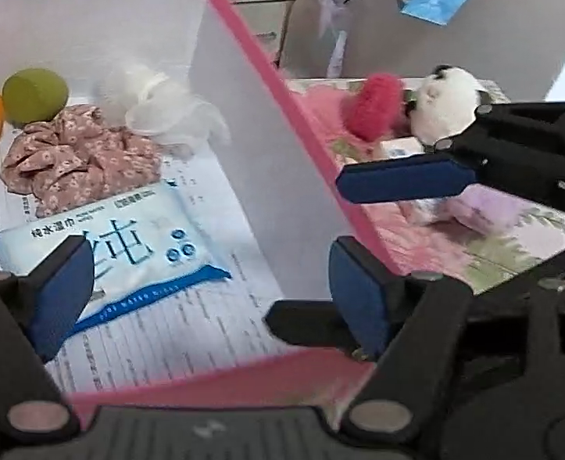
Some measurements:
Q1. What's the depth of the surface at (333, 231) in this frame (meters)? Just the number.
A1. 0.308

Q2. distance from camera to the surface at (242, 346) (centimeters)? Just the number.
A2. 33.7

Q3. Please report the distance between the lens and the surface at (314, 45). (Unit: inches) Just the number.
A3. 51.6

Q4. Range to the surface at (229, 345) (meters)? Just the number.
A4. 0.334

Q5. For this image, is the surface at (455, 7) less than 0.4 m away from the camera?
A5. no

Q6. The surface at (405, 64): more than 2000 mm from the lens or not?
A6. no

